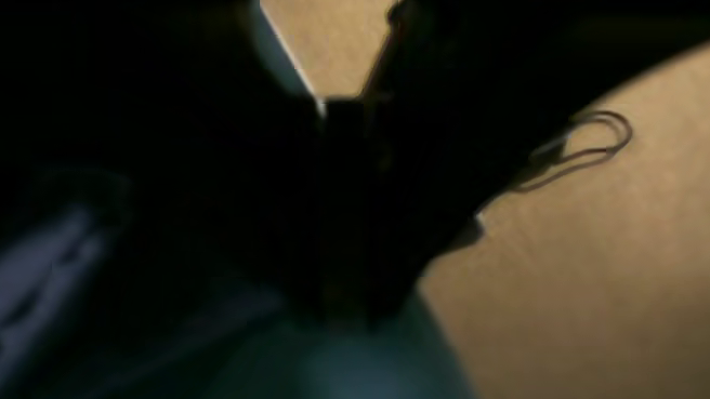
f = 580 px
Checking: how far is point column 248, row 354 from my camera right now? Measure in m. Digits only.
0.176
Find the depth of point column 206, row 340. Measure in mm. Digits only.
158
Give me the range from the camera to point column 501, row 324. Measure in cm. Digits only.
91.8
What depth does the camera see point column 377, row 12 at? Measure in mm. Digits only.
916
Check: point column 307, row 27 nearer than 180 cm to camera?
yes
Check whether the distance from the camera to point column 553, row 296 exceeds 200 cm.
no
